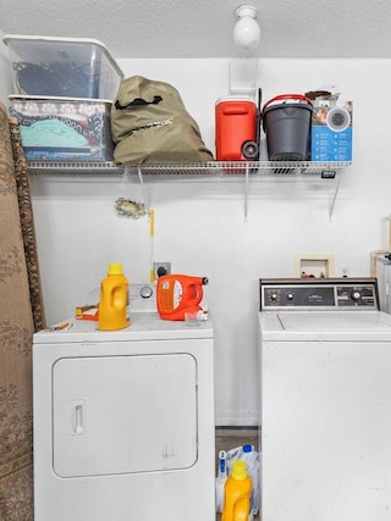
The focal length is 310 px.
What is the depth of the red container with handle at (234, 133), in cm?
172.1
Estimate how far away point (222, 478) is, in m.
1.449
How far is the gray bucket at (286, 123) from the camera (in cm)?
166.9
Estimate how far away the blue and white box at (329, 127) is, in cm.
171.5
